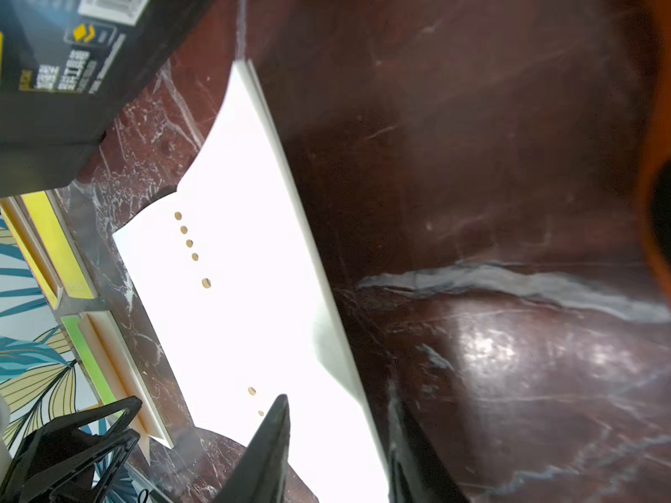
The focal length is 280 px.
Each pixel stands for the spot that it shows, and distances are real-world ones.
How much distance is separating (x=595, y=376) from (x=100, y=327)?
541 mm

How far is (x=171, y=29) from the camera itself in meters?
0.128

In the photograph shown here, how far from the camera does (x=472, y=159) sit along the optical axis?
0.093 meters

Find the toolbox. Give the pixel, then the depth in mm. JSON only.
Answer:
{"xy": [49, 87], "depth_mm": 137}

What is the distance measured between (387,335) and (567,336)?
0.068 meters

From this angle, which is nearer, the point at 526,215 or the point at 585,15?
the point at 585,15

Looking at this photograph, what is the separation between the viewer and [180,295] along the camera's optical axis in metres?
0.247

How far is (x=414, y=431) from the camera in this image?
0.077 meters

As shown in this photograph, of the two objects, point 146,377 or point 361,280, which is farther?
point 146,377

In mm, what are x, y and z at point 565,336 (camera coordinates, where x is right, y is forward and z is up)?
(77, 95, -27)

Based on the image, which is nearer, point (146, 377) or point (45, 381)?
point (146, 377)

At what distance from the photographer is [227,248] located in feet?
0.590

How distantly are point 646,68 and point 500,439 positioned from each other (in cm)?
12.8

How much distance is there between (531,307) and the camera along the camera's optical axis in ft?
0.319

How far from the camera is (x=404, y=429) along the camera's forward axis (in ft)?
0.252

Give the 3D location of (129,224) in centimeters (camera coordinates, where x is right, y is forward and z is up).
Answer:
(-18.7, 25.7, 2.4)

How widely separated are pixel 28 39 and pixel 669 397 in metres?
0.247

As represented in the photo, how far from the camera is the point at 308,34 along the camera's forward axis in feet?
0.358
